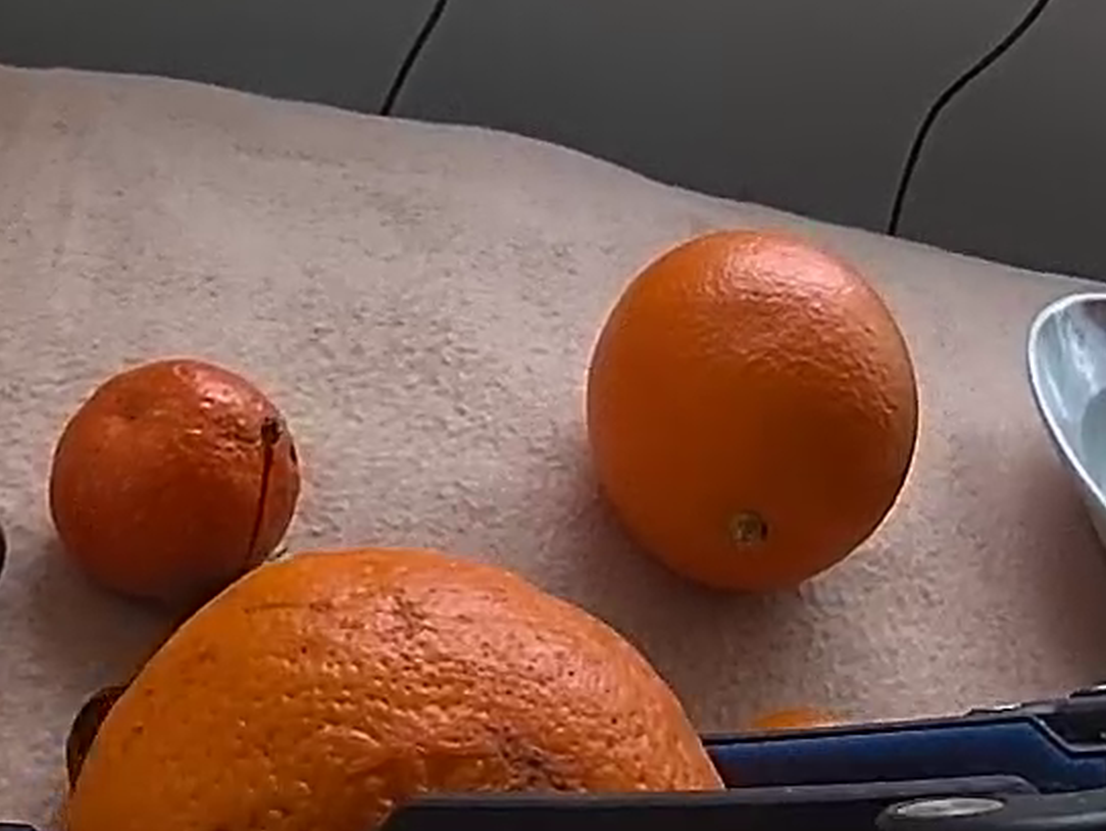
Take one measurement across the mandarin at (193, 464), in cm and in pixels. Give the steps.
Physical size: about 4.1 cm
Opposite edges: (66, 551), (279, 406)
Size in the image = sqrt((279 - 66)^2 + (551 - 406)^2) = 258 px
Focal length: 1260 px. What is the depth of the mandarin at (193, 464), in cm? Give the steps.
Distance = focal length * physical size / size in the image = 1260 * 4.1 / 258 = 20.0 cm
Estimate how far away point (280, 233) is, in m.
0.299
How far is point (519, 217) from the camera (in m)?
0.324
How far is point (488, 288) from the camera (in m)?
0.297
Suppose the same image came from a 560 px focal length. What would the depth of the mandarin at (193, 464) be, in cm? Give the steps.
Distance = focal length * physical size / size in the image = 560 * 4.1 / 258 = 8.9 cm
